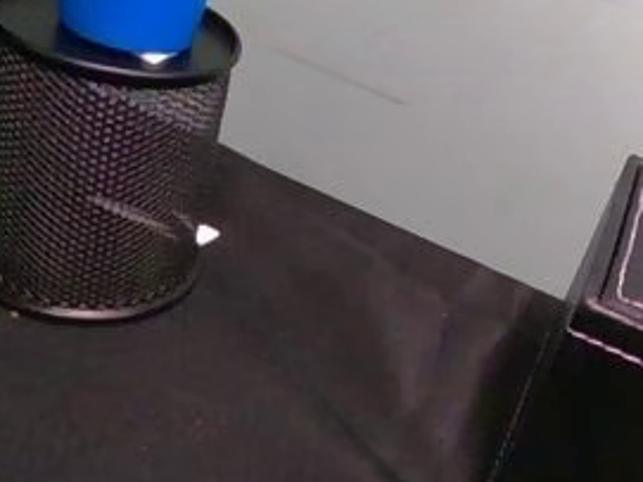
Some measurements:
1. Give me the depth of pixel (276, 124). In mm, please. A rough figure will do. Digits only.
775
2. Answer this for the image: pixel (333, 79) closer to the camera than pixel (259, 466)?
No.
3. which is deeper pixel (105, 354) or pixel (546, 115)
pixel (546, 115)
4. What's the distance from my viewpoint to pixel (179, 122)? In mm, please. A rough figure will do. Digits only.
307
5. Kindly provide the distance between pixel (546, 115) and pixel (537, 195). In mm, please. A rough figure will do. Digits only.
65
6. What's the camera's distance to pixel (537, 195)? In mm, please. A rough figure will do. Digits only.
700
